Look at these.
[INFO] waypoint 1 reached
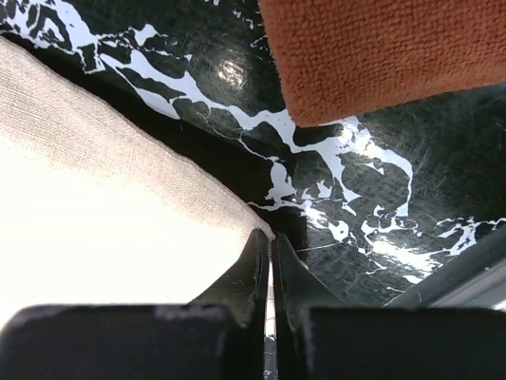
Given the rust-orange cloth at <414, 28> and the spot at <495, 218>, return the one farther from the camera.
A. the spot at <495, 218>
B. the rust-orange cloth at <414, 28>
A.

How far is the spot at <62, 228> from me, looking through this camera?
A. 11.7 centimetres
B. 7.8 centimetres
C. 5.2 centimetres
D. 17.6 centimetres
D.

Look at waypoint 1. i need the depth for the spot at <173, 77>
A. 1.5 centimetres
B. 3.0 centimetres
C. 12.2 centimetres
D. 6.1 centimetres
C.

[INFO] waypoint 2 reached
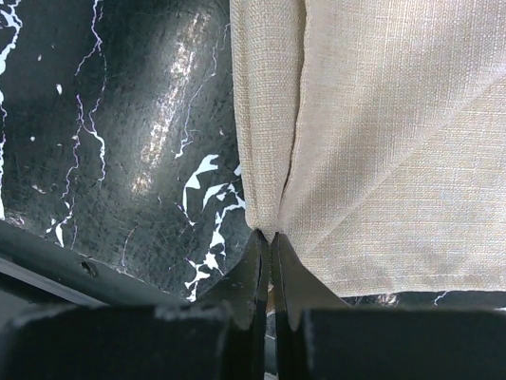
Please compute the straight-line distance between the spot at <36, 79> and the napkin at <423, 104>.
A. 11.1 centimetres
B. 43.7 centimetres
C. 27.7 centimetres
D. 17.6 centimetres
D.

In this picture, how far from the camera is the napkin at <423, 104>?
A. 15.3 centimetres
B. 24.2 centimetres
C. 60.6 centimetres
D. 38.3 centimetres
A.

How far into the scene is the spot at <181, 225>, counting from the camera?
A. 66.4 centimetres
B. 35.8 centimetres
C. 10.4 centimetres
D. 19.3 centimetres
D.

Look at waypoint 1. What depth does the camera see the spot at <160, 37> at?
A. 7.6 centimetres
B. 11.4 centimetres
B.

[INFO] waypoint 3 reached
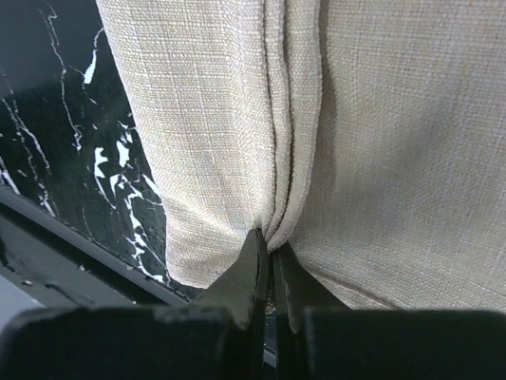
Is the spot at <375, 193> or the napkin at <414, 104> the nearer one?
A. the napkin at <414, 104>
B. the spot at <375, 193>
A.

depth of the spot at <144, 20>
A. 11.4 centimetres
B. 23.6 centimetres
A.

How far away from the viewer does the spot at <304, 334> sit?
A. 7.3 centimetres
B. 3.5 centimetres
B.

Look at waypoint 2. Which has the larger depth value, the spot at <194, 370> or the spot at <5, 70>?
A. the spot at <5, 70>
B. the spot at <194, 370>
A.

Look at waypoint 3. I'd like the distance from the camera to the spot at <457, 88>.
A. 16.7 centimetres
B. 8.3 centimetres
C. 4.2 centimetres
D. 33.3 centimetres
B.

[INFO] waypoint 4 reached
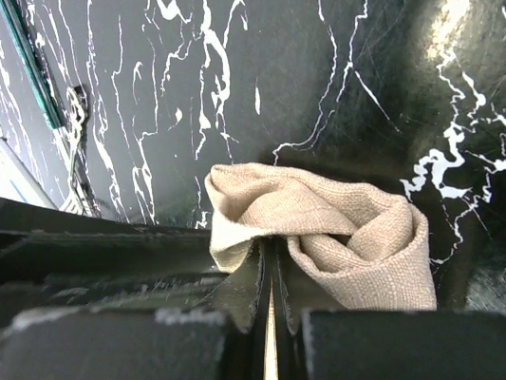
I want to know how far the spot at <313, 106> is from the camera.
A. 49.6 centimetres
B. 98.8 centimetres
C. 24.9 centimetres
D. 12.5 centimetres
D.

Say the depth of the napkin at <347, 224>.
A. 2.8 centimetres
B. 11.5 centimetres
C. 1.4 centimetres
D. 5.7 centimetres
B.

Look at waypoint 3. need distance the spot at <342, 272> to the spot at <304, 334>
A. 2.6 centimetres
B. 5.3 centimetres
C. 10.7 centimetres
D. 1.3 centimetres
C.

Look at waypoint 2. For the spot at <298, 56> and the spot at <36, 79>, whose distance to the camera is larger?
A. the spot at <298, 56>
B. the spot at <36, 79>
B.

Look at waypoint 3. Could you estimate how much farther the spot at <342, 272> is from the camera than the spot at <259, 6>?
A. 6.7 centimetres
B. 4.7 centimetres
B.

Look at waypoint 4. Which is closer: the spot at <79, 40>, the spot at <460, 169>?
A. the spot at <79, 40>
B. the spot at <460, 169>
B.

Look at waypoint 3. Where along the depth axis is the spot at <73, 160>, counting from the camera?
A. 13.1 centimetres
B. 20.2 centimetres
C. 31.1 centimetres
B.

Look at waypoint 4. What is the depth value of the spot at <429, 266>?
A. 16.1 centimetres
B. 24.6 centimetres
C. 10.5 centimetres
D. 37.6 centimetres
C.

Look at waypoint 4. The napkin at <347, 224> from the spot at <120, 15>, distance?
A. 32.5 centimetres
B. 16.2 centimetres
B.

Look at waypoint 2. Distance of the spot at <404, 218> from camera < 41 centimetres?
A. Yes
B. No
A.

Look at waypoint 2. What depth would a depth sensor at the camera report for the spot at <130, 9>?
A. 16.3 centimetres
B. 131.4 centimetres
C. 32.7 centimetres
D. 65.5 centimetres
A.

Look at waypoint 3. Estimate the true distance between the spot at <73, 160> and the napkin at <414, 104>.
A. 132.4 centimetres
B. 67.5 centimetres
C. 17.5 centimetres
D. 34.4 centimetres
C.

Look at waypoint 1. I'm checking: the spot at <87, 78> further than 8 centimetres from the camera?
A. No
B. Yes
B.

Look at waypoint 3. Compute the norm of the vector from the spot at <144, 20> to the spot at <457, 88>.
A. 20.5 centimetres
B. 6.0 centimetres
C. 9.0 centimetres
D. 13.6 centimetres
C.

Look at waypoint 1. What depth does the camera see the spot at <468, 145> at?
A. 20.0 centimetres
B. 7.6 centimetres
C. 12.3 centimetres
C.

